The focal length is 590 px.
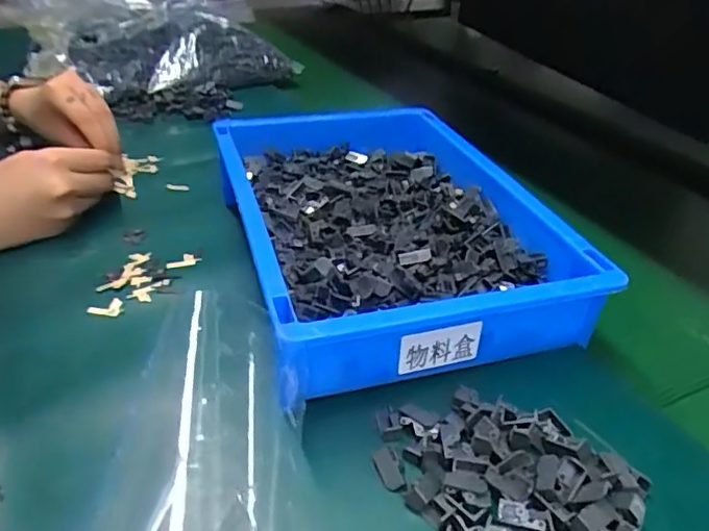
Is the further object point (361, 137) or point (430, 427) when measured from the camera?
point (361, 137)

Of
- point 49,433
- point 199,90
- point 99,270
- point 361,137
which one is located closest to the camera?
point 49,433

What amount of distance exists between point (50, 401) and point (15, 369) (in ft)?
0.122

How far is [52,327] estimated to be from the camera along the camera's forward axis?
0.404 meters

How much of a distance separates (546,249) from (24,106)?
0.533 meters

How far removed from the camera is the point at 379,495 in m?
0.292

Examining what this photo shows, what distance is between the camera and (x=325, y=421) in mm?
333

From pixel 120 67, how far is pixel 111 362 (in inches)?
21.12

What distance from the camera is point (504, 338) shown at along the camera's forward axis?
0.352m

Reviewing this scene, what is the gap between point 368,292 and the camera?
0.356m

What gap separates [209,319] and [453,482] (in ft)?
0.508

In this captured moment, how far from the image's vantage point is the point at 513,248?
403mm

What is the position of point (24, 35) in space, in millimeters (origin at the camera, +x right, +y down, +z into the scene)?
(-600, -418, 1065)

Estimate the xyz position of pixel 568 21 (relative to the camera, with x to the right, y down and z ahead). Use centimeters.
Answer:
(26.5, -30.2, 72.3)

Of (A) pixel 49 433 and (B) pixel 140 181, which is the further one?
(B) pixel 140 181

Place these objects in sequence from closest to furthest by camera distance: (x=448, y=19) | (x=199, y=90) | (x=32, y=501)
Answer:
(x=32, y=501) → (x=199, y=90) → (x=448, y=19)

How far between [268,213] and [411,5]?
116.2cm

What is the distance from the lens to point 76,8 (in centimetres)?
83.9

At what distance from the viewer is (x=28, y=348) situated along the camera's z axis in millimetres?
386

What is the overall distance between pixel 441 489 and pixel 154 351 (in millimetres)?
210

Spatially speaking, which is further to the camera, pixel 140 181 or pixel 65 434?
pixel 140 181

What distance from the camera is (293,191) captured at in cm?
47.5

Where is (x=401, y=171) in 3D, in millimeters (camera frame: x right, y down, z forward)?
(43, -85, 530)
